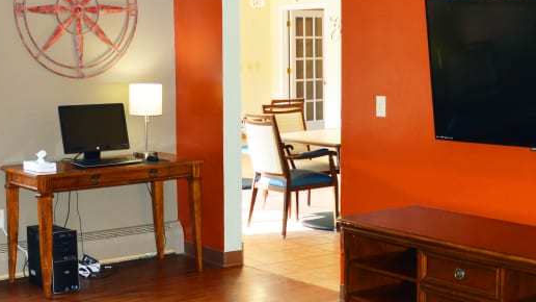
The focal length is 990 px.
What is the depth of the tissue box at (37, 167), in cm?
605.7
